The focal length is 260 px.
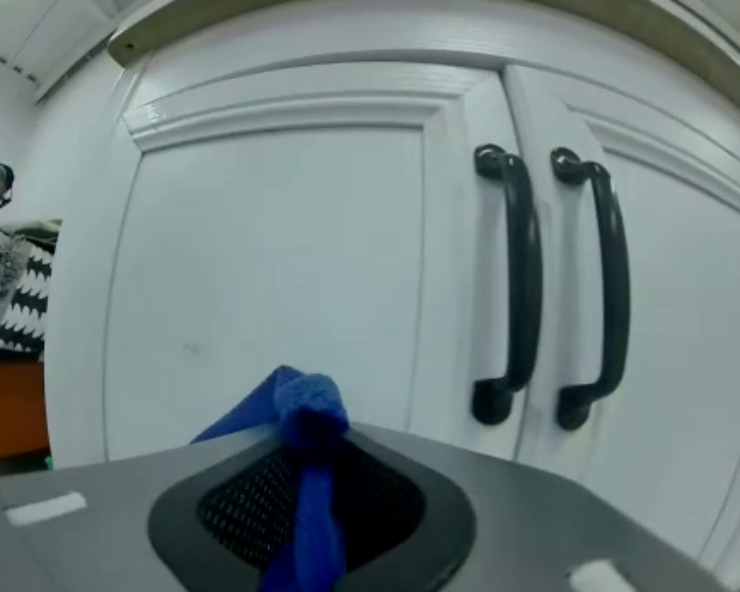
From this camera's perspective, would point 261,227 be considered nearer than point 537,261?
No

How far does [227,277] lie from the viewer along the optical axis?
113mm

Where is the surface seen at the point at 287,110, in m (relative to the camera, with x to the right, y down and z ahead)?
(-0.042, -0.104, 0.119)

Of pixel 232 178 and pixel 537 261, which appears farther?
pixel 232 178

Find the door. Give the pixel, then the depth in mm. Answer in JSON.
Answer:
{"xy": [277, 275], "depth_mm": 112}

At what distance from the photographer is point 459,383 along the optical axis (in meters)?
0.102

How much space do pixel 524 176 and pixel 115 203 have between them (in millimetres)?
238

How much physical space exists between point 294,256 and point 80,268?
17.4 centimetres

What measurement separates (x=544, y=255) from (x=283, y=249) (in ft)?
0.378

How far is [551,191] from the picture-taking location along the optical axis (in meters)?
0.106

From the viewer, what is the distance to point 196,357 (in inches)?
4.32

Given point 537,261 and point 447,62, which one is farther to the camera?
point 447,62

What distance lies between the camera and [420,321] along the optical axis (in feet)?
0.348

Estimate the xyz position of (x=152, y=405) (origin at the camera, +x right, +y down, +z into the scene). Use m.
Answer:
(-0.121, 0.065, 0.108)

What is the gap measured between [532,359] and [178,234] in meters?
0.175

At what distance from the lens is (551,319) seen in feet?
0.329

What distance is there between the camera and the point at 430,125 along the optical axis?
0.114 m

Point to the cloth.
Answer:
(304,522)

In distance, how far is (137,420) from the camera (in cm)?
10.7
